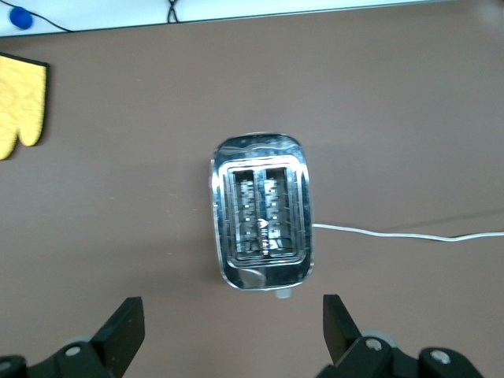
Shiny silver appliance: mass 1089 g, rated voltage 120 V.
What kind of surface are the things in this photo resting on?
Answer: They are resting on a plain, flat, brownish-grey surface.
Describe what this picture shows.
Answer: A shiny silver appliance that looks like a two-slot toaster, seen from above with a white cord running off to the right, sits on a brownish-grey surface between a yellow mitt-like item at the left edge and two black gripper fingers at the bottom.
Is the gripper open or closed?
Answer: The gripper is open, with its two black fingers spread well apart.
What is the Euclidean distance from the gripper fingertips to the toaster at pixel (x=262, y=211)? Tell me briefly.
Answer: 322 millimetres from the fingertips.
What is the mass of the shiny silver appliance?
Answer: Its mass is 1089 g.
